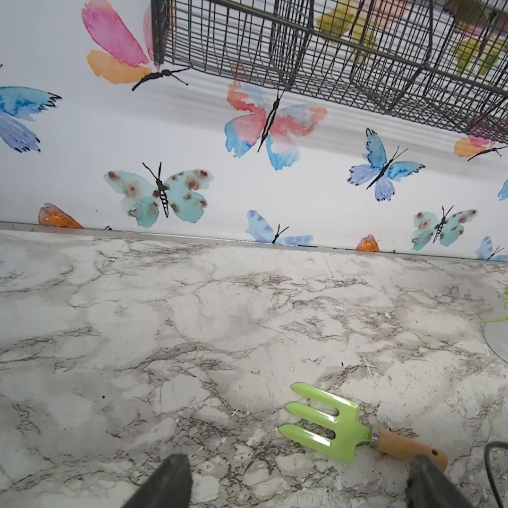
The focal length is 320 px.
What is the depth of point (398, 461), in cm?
37.0
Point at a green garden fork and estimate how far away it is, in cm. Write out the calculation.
Pixel: (351, 433)
Edge pixels: (285, 407), (445, 468)
Span in the image = sqrt((445 - 285)^2 + (468 - 407)^2) = 171 px
Physical span: about 18.7 cm
Distance from the camera = focal length * physical span / span in the image = 320 * 18.7 / 171 = 35.0 cm
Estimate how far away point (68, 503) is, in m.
0.271
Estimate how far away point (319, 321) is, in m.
0.481
